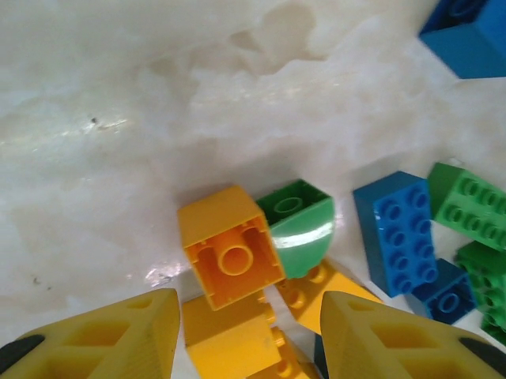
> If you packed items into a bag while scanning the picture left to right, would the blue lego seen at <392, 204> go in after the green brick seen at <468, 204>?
no
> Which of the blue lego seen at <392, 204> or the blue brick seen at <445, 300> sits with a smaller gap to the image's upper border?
the blue lego
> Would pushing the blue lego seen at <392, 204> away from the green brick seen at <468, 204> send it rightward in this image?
no
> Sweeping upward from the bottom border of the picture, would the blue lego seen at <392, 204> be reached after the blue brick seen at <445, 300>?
yes
